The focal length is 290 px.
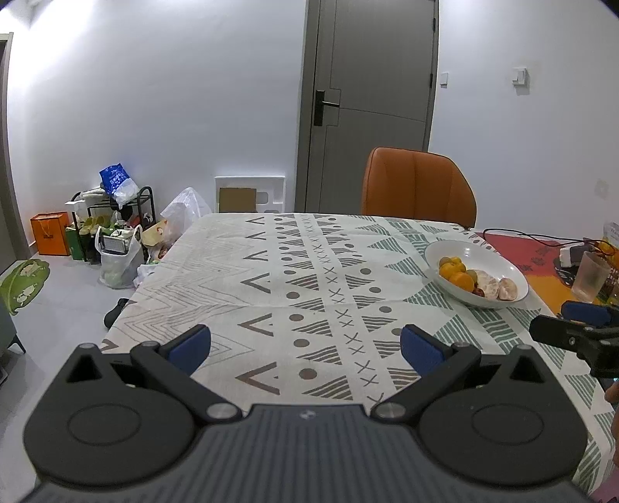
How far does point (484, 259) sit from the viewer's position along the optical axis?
0.494 metres

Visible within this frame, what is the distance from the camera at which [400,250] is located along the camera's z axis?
547 millimetres

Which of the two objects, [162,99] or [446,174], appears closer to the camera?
[446,174]

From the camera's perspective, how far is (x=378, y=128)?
5.591 feet

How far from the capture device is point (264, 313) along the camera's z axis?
36.8 cm

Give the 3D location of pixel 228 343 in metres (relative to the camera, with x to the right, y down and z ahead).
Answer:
(-0.090, 0.097, 0.310)

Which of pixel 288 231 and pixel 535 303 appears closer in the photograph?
pixel 535 303

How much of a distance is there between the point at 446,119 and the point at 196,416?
1.938 meters

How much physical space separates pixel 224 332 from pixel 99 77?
7.062 feet

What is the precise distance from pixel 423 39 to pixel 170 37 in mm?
1667

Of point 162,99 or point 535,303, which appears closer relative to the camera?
point 535,303

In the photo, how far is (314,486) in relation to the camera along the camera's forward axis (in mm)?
38

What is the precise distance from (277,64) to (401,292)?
5.423ft

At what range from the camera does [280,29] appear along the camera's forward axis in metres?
1.353

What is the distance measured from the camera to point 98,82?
1324 mm

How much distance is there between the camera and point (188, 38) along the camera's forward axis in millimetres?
1306

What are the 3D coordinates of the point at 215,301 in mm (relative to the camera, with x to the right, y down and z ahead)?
(-125, 58, 375)

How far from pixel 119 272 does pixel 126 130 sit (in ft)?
3.155

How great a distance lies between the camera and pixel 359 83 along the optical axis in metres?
1.556

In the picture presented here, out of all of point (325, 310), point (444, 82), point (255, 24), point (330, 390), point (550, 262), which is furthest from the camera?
point (444, 82)

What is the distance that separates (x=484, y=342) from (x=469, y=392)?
13.48 inches

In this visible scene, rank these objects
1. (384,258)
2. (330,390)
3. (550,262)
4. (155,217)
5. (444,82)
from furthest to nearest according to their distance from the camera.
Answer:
(155,217), (444,82), (550,262), (384,258), (330,390)

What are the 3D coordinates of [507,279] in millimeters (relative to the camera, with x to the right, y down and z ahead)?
(360, 38, 425)
